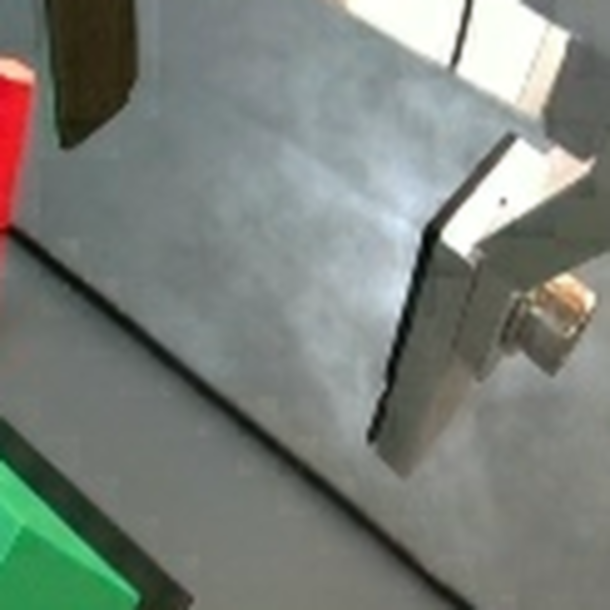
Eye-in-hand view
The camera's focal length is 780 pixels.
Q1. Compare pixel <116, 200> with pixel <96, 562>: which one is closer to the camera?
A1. pixel <96, 562>

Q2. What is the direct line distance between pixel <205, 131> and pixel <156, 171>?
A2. 35 mm

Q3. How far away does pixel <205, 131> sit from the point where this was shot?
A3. 467 mm

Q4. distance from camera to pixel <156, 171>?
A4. 459 mm

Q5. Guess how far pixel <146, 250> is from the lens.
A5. 442 mm

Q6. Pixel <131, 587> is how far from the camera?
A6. 244 mm

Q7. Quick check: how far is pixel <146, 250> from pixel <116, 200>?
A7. 32 mm

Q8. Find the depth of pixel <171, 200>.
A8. 452 mm

